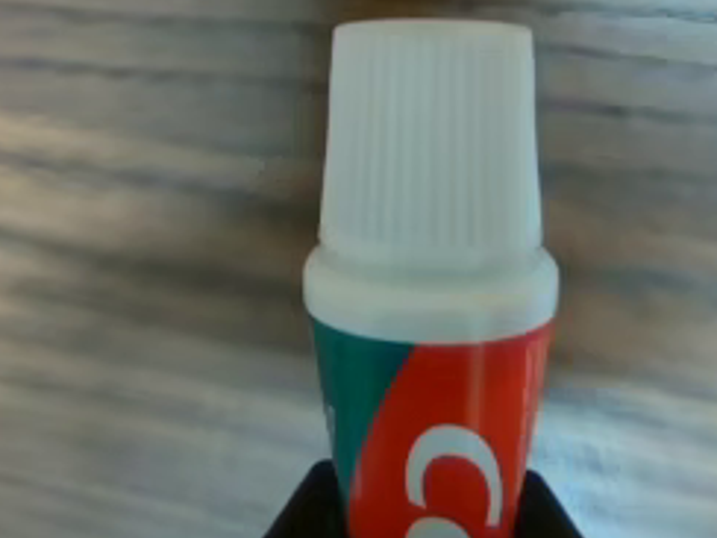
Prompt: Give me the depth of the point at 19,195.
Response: I'd say 111 mm.

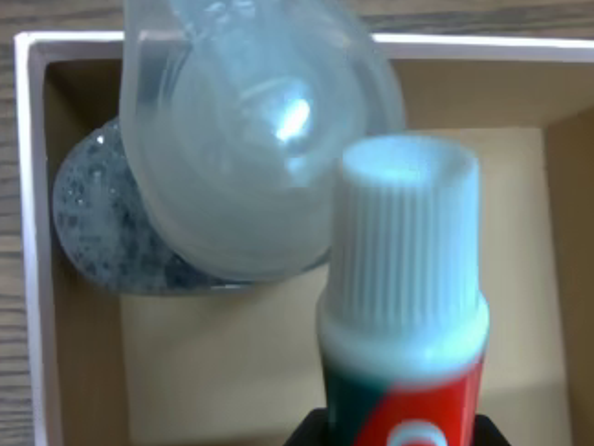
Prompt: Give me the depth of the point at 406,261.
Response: I'd say 62 mm.

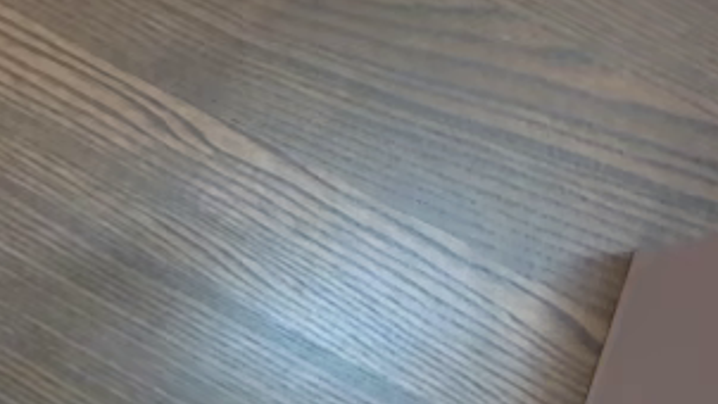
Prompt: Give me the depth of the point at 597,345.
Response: I'd say 380 mm.

